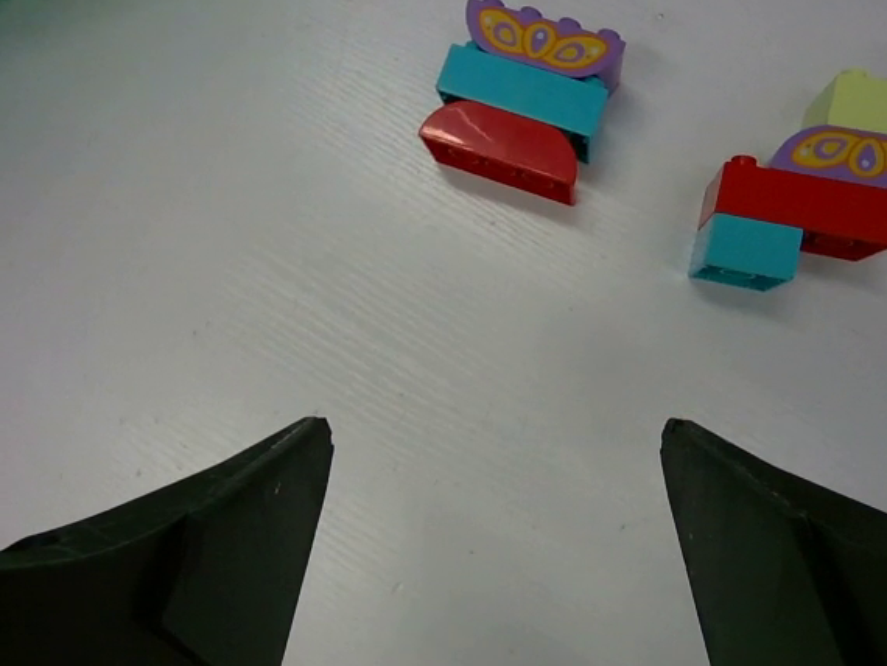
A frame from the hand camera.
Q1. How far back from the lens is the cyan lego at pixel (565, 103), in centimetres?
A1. Around 22.6 centimetres

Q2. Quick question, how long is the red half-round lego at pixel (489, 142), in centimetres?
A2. Around 6.0 centimetres

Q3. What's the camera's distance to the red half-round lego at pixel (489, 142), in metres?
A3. Around 0.229 metres

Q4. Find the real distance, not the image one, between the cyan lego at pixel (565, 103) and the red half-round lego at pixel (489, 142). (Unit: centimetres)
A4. Around 3.1 centimetres

